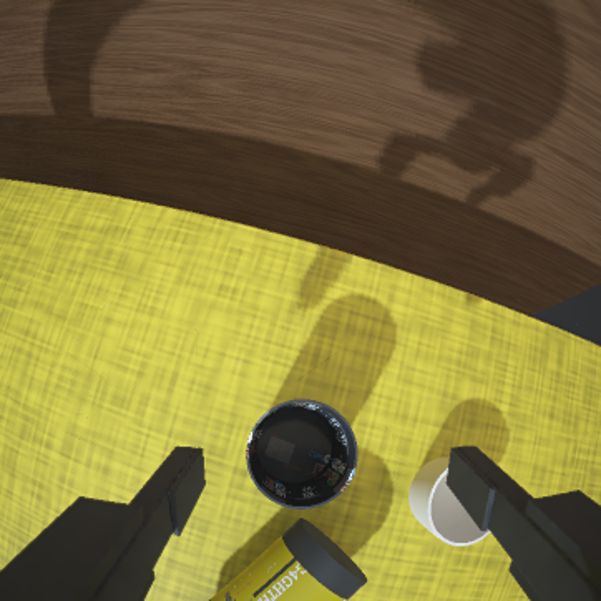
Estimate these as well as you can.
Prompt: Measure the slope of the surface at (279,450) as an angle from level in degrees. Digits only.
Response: 0

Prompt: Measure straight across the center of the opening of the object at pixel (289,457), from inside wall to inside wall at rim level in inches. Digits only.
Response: 2.0

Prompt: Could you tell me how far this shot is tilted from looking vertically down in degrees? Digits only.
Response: 18

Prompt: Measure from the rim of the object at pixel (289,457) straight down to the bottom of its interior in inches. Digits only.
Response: 2.7

